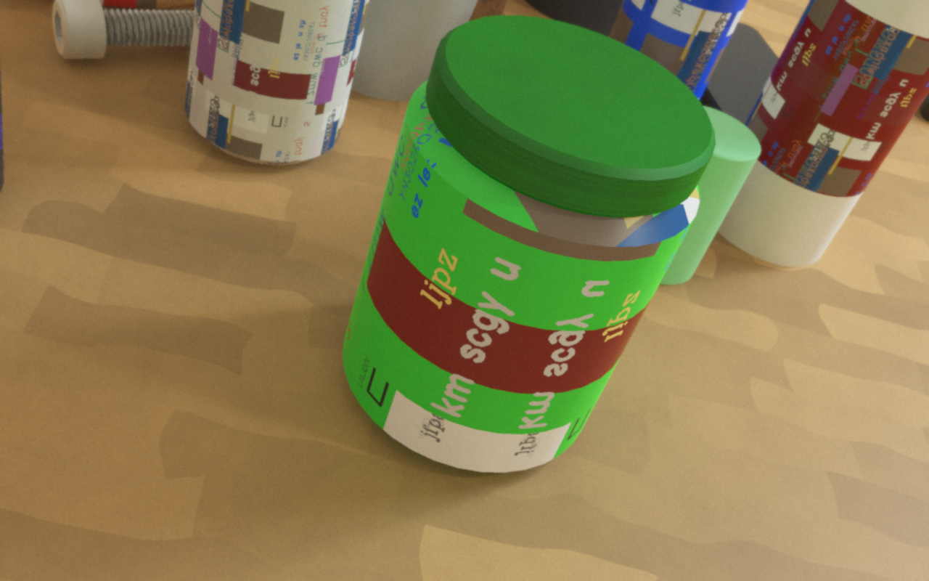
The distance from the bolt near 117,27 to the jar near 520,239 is 252 millimeters.
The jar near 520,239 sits 239 millimeters from the camera.
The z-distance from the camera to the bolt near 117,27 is 409 millimeters.
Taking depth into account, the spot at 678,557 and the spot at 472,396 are 86 millimeters apart.
